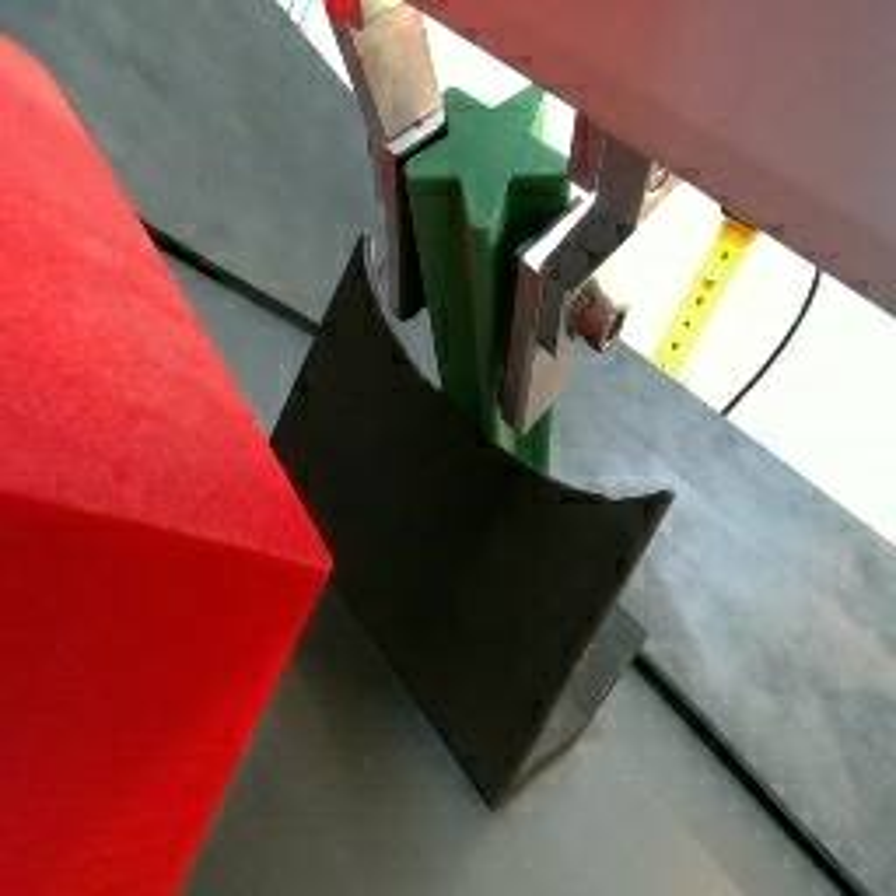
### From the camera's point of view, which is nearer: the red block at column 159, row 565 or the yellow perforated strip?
the red block

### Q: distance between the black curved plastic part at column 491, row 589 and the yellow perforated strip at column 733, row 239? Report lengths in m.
roughly 0.50m

